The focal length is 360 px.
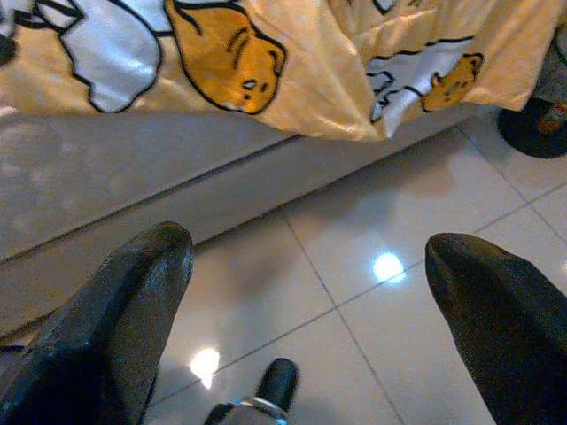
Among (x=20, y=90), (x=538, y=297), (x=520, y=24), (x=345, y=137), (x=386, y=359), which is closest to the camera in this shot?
(x=538, y=297)

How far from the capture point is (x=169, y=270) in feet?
0.287

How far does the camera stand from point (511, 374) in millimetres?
70

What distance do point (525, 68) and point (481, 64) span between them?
0.079 metres

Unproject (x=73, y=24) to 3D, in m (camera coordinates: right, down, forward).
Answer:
(-0.188, -0.169, 0.323)

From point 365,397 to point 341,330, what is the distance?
12.9 cm

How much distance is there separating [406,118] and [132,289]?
0.652m

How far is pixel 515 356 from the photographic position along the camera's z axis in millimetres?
68

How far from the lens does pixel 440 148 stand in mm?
945

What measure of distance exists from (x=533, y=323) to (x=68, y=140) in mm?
468

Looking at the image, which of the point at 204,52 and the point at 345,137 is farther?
the point at 345,137

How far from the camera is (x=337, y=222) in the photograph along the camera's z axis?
85.9cm

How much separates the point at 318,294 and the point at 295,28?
55.6cm

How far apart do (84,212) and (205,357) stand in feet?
1.243

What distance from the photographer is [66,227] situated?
0.537m

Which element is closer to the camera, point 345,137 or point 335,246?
point 345,137

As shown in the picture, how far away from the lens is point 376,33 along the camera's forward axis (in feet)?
1.541

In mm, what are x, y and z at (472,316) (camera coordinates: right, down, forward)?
(43, 24, 82)

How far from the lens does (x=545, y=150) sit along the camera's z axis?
0.948 m

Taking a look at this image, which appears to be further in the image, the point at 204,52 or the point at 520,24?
the point at 520,24

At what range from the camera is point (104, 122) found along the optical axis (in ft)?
1.364

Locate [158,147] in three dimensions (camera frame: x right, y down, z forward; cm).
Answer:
(-16.8, -8.7, 48.6)

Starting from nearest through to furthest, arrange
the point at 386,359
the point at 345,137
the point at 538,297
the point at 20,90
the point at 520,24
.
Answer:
the point at 538,297
the point at 20,90
the point at 345,137
the point at 520,24
the point at 386,359
